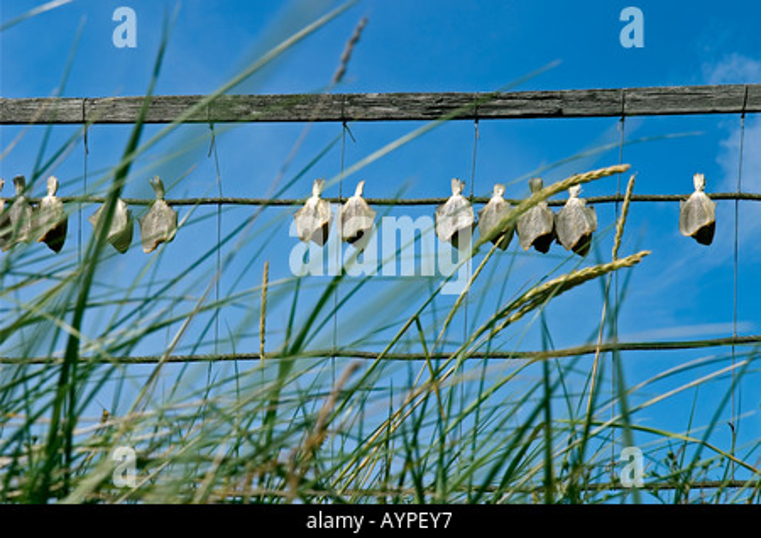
Q1. Which is the more distant of the dry grass stalk at column 607, row 286 and the hanging dried fish at column 158, row 220?
A: the hanging dried fish
B: the dry grass stalk
A1. A

Q2. Checking: how far is pixel column 376, row 109 from my camera right now?
A: 3.80m
B: 1.90m
A2. A

Q3. How far does the camera sit from pixel column 704, row 230?
A: 3.75m
B: 7.33m
A3. A

Q4. Report the depth value at pixel column 357, row 107.
A: 6.51m
B: 3.78m
A4. B

